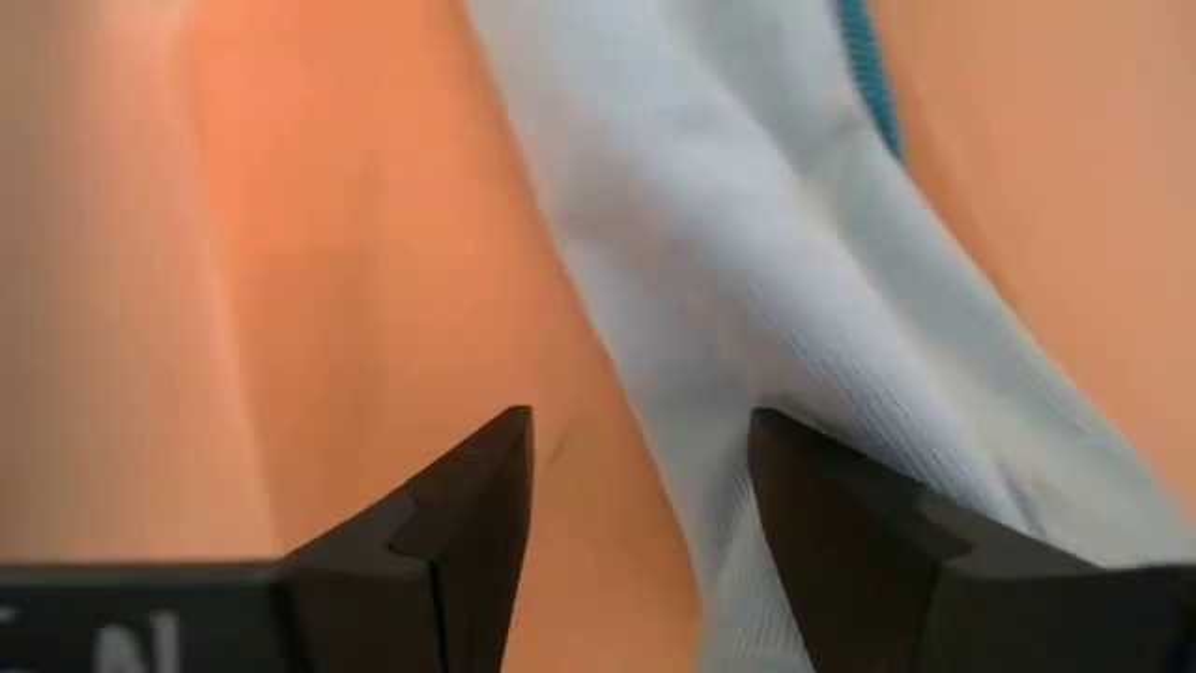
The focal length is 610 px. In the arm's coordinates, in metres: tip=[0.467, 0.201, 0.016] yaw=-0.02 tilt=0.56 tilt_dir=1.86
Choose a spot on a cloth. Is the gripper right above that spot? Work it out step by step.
Cloth: pixel (782, 288)
Going straight down, the gripper lands at: (662, 442)
Error right in the image ≈ 0.022 m
Error up in the image ≈ 0.024 m
Image right, in the arm's axes = (cos(yaw), sin(yaw)) = (cos(-0.02), sin(-0.02)) = (1.000, -0.020)
Image up, in the arm's axes = (-sin(yaw), cos(yaw)) = (0.020, 1.000)
Move = error right × image right + error up × image up = 0.022 × (1.000, -0.020) + 0.024 × (0.020, 1.000) = (0.022, 0.024) m
Target = tip + move = (0.467, 0.201) + (0.022, 0.024) = (0.489, 0.225) m
Distance to move = √(0.022² + 0.024²) = 0.033 m
Lined up (within 0.02 m)? 0.033 ≥ 0.02, so no
